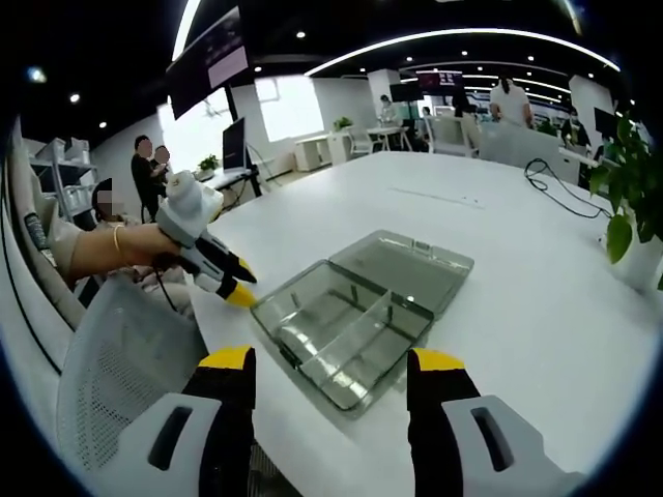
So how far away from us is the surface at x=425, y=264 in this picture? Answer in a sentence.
The z-distance from the camera to the surface at x=425, y=264 is 26.3 centimeters.

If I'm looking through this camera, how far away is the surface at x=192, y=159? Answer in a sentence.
The surface at x=192, y=159 lies at roughly 351.1 centimeters from the camera.

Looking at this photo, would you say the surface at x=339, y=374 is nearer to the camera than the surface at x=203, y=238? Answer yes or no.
yes

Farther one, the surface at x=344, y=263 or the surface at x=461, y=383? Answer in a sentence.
Of the two, the surface at x=344, y=263 and the surface at x=461, y=383, the farther is the surface at x=344, y=263.

